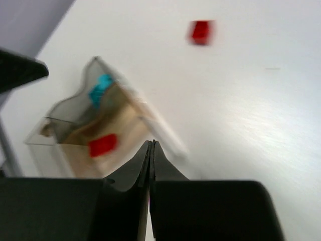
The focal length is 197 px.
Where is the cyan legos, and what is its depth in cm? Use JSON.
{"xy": [101, 86], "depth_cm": 37.8}
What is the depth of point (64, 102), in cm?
39.0
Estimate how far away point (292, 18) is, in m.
0.285
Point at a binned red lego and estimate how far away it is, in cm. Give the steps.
Location: (103, 144)
Opposite edges: (88, 151), (117, 140)
Span in pixels = sqrt((117 - 88)^2 + (151 - 140)^2) = 31 px
Actual span ≈ 6.1 cm
Distance = focal length * actual span / span in pixels = 197 * 6.1 / 31 = 38.8 cm
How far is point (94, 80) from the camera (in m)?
0.391
